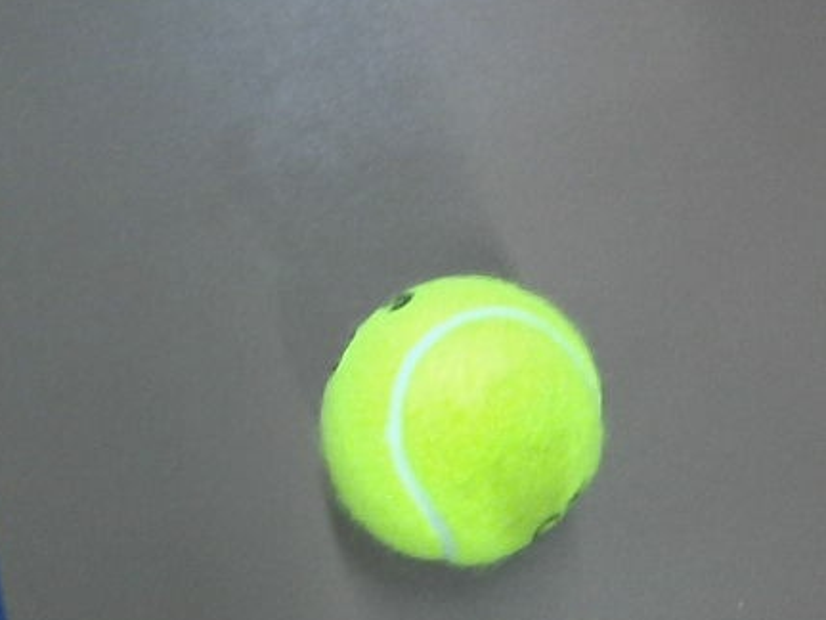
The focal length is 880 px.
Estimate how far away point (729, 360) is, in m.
0.26
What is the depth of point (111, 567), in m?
0.24
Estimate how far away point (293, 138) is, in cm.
25.4
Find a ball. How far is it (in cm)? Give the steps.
Location: (463, 431)
Opposite edges: (360, 522), (565, 316)
Size in the image = √((565 - 360)² + (522 - 316)²) = 291 px
Actual size ≈ 6.7 cm
Distance = focal length × actual size / size in the image = 880 × 6.7 / 291 = 20.3 cm
